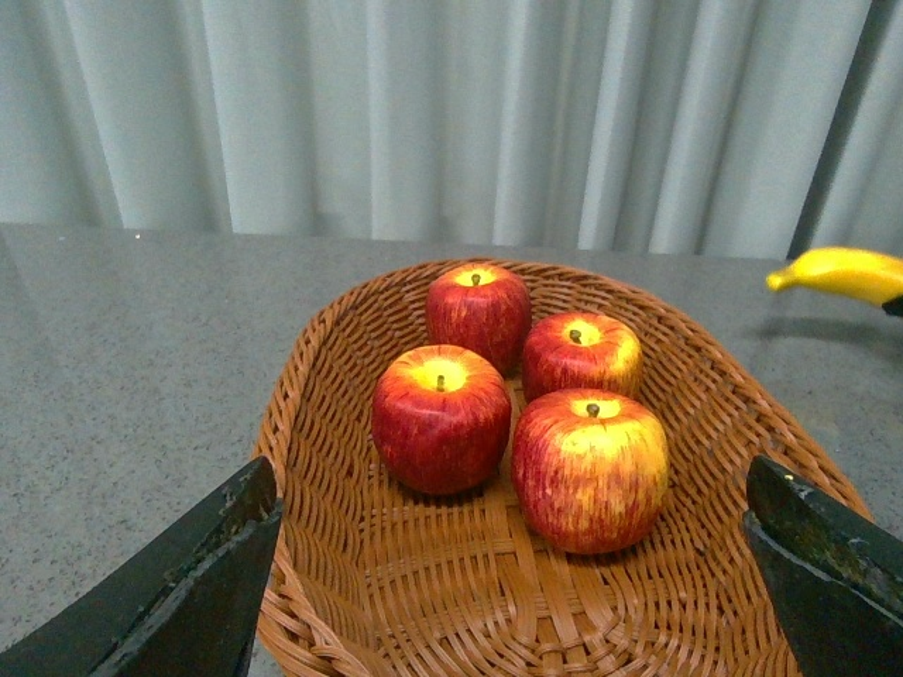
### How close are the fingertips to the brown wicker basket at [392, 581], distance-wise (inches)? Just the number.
6

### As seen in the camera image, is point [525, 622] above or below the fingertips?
below

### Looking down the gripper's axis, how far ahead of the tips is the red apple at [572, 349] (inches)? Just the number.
7

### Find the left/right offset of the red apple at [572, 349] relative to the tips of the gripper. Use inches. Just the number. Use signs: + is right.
2

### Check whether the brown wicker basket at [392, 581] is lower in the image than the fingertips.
yes

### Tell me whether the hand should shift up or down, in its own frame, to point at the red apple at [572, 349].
down

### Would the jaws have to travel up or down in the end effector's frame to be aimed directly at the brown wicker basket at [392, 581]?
down

